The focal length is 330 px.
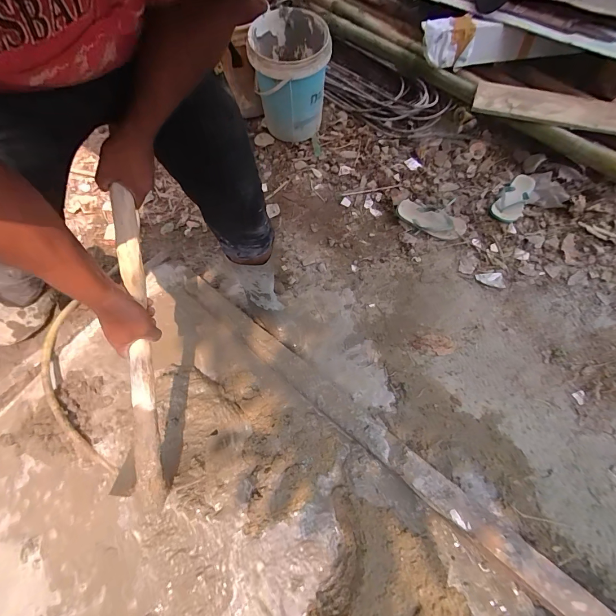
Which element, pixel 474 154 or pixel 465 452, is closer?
pixel 465 452

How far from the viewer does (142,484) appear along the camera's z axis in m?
0.575

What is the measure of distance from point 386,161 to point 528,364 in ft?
3.144

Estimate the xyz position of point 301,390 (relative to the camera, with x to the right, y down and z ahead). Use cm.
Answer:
(-1.8, 22.6, 89.6)

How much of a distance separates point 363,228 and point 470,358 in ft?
2.030

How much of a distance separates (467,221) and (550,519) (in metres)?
0.972

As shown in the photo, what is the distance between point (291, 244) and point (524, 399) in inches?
36.66

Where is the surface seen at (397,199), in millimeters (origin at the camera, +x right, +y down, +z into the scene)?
(358, -434, 1302)

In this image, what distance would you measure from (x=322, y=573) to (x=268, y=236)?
79.5 cm

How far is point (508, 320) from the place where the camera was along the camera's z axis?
1097 mm

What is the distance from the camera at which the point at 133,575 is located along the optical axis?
751 mm

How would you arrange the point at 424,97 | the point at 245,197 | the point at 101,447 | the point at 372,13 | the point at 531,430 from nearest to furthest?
the point at 245,197, the point at 101,447, the point at 531,430, the point at 424,97, the point at 372,13

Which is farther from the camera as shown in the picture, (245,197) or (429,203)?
(429,203)

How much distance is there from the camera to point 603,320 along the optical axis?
107.9 centimetres

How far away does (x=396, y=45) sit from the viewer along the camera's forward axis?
1578mm

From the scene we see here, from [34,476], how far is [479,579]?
3.742 feet

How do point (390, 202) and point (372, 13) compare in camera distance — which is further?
point (372, 13)

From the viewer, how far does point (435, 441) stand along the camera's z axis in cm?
92.5

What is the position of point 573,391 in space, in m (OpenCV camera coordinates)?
(0.818, 0.256, 1.001)

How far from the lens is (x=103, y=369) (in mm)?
930

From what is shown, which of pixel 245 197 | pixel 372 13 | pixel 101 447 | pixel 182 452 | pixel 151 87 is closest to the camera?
pixel 151 87

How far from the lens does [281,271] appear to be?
3.992ft

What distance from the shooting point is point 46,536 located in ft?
2.552
